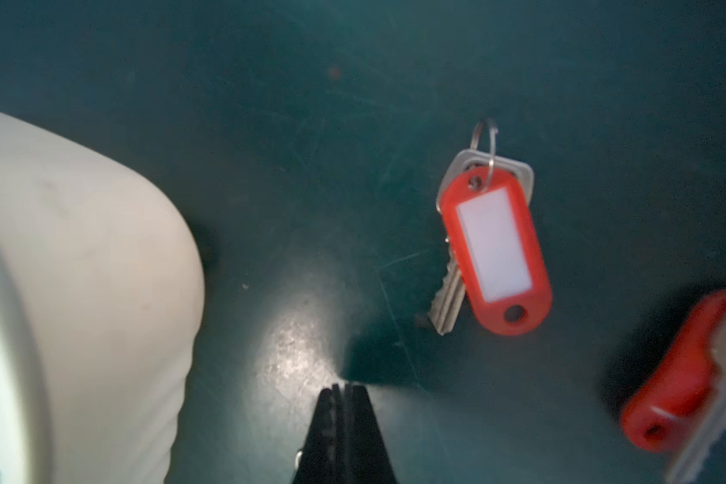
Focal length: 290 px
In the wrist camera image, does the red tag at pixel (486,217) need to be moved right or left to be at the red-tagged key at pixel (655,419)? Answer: Right
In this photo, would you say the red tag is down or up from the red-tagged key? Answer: Up
